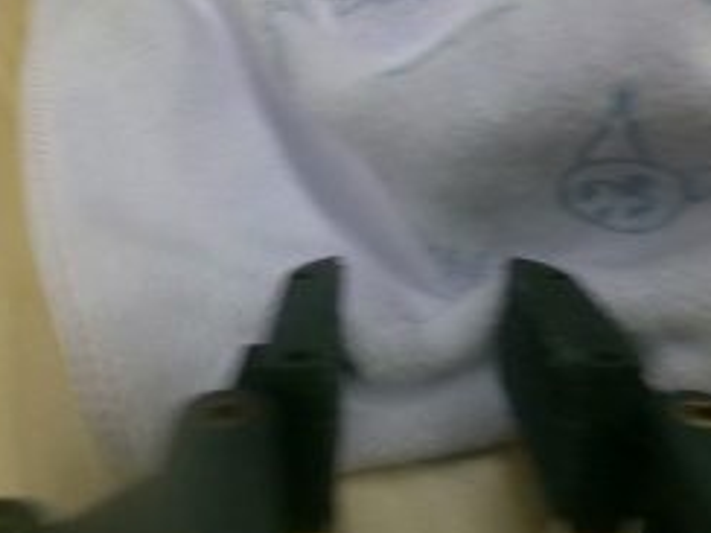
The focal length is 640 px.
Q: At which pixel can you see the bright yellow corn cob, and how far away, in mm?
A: I can't spot any bright yellow corn cob.
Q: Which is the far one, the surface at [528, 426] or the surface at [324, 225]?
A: The farther one is the surface at [324, 225].
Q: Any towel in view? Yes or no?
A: Yes.
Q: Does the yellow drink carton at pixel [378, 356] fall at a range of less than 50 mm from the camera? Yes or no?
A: I can't see the yellow drink carton here.
